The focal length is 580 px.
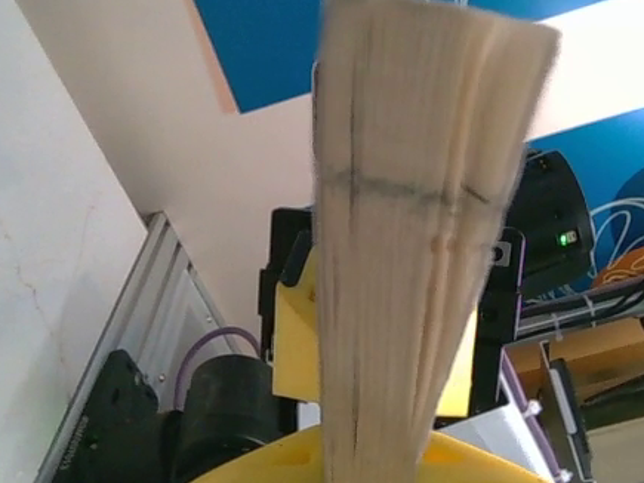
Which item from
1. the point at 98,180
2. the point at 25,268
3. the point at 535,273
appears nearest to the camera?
the point at 535,273

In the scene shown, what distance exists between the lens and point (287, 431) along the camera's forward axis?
0.38m

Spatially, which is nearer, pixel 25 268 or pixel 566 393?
pixel 25 268

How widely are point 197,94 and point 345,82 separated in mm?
576

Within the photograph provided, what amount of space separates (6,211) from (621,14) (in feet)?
1.89

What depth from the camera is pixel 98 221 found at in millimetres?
523

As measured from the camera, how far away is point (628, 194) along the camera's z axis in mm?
670

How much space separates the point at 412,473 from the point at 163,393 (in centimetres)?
52.0

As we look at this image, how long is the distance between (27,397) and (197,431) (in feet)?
0.36

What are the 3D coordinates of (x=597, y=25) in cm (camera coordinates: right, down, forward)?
(27.9, -21.8, 56.9)

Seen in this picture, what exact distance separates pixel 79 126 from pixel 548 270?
0.43 metres

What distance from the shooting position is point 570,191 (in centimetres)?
27.5

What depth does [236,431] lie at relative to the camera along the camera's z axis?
357 mm

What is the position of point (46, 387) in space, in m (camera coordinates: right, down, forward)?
(-0.182, 0.097, 0.396)

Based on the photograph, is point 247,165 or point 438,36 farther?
point 247,165

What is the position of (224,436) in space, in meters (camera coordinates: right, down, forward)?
(-0.058, 0.117, 0.355)

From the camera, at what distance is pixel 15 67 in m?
0.47

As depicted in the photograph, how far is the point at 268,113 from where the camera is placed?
0.61m

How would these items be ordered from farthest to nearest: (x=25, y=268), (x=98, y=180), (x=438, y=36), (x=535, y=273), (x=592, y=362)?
(x=592, y=362) > (x=98, y=180) > (x=25, y=268) > (x=535, y=273) > (x=438, y=36)

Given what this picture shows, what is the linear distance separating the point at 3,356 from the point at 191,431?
123mm

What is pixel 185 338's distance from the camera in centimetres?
62.7

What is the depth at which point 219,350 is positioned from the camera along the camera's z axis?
70.9 cm

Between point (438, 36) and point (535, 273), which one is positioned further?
point (535, 273)
